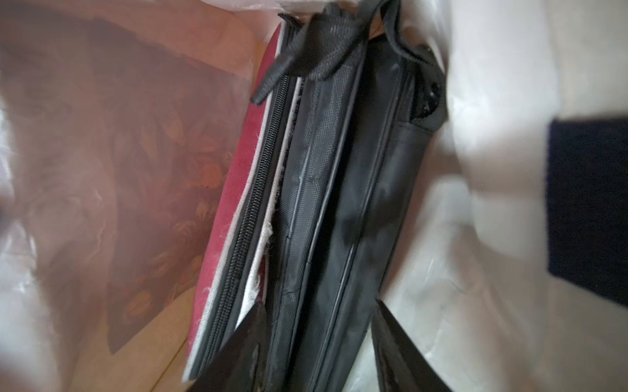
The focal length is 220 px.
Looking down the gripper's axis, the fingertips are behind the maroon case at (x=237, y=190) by 6.4cm.
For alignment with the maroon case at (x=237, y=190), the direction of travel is left.
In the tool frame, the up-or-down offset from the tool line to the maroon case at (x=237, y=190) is 2.5cm up.
